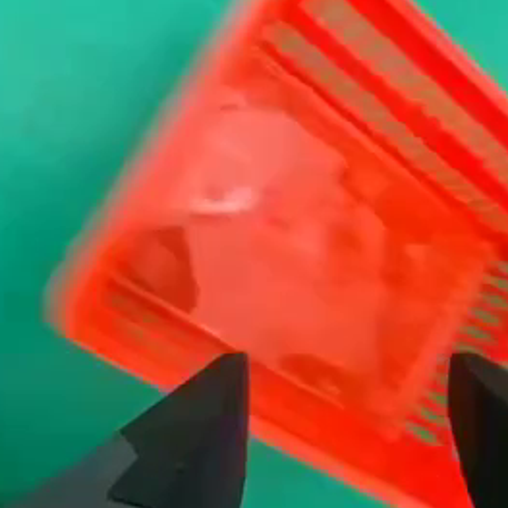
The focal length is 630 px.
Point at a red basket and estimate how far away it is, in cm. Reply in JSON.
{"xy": [352, 228], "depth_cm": 22.1}
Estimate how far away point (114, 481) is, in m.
0.063
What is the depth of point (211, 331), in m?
0.205
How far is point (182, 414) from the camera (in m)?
0.079
